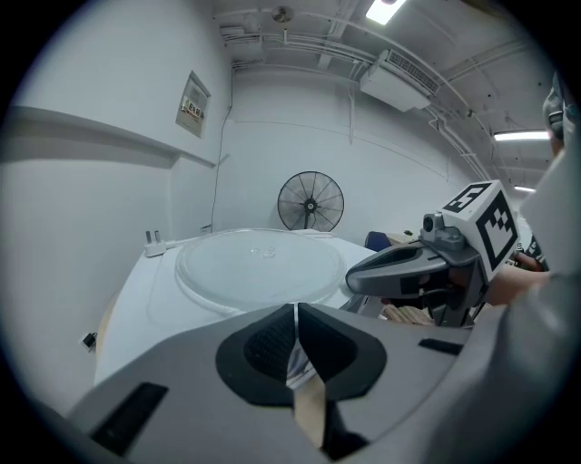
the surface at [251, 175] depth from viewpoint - 1.66 m
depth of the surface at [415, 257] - 0.11 m
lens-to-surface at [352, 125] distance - 1.54 m
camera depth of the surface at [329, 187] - 1.51 m
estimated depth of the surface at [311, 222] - 1.69 m
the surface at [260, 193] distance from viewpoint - 1.73 m
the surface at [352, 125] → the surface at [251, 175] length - 1.59 m
